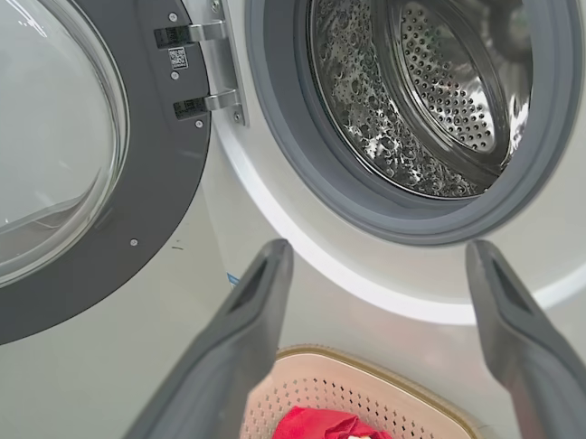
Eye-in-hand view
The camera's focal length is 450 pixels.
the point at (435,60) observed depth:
66.9 centimetres.
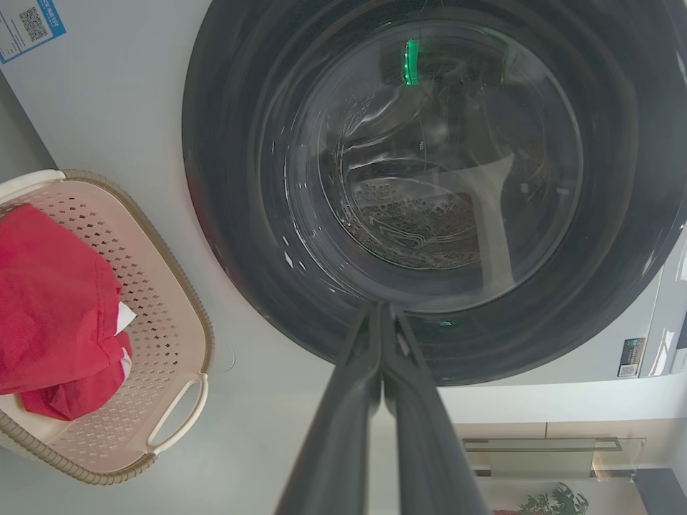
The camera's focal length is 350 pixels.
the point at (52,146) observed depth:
37.6 centimetres.
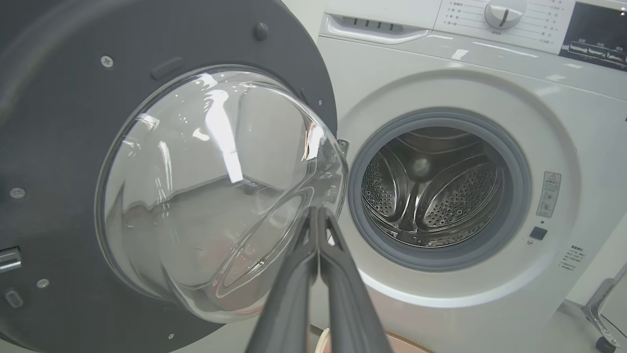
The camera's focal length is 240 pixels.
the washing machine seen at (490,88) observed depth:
37.5 centimetres.
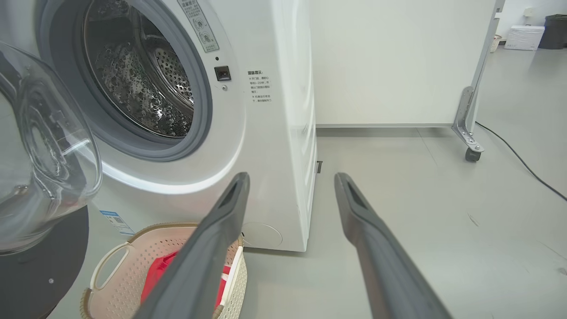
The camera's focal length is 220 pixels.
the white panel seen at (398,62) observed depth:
74.8 centimetres.
